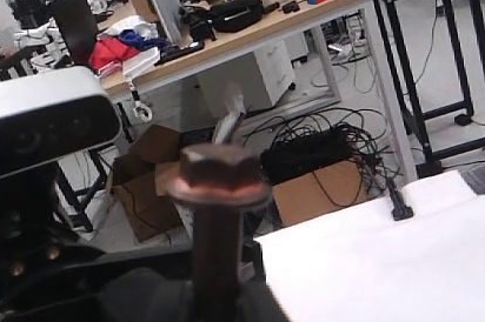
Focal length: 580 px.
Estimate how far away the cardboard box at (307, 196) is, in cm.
196.9
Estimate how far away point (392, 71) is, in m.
2.08
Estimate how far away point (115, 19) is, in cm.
291.2
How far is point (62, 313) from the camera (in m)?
0.18
